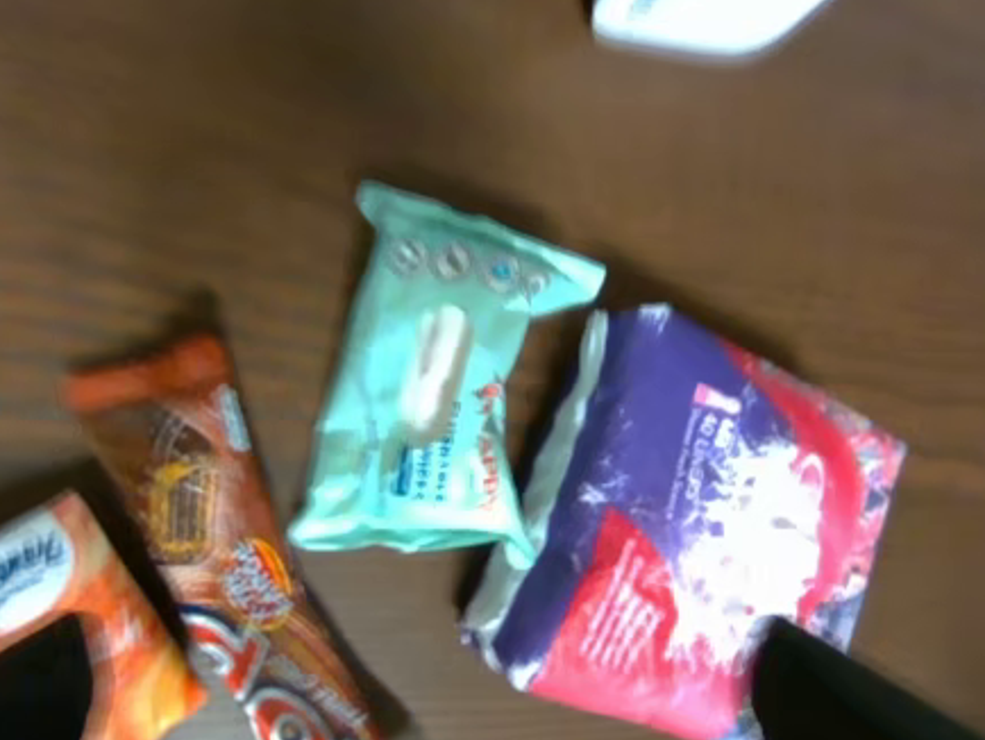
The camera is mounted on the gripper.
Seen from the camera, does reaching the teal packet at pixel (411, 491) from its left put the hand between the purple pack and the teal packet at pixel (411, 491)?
no
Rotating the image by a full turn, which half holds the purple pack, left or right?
right
